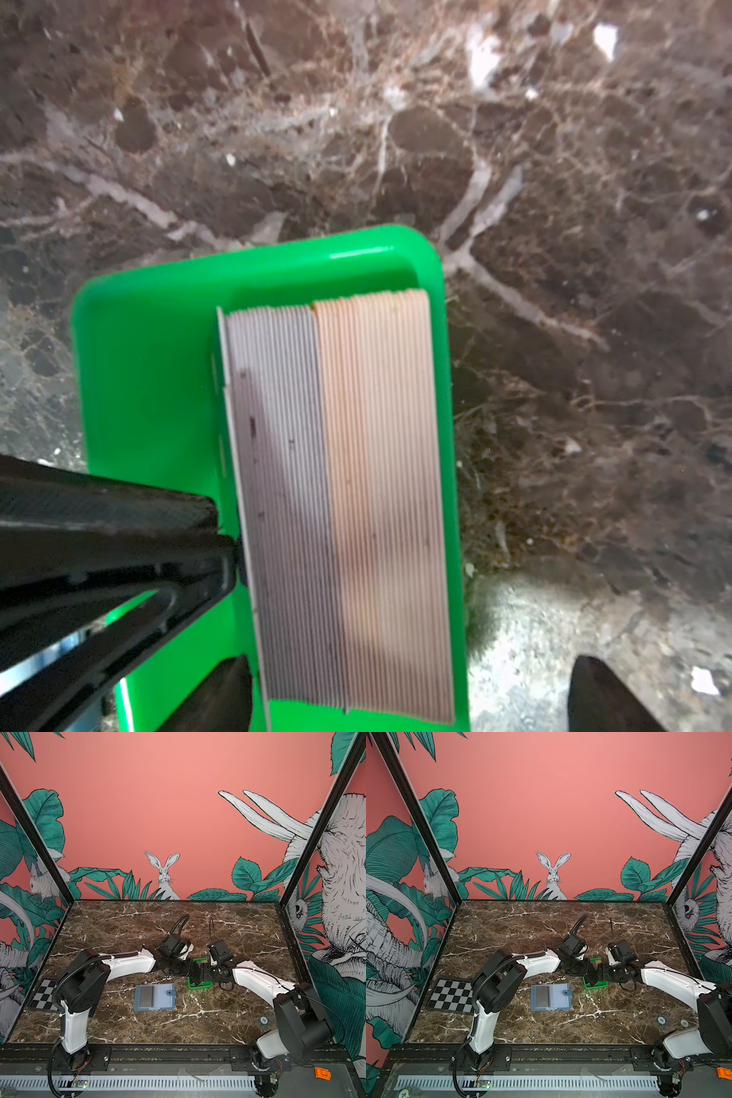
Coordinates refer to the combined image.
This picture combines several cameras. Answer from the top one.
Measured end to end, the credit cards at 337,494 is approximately 84 millimetres.
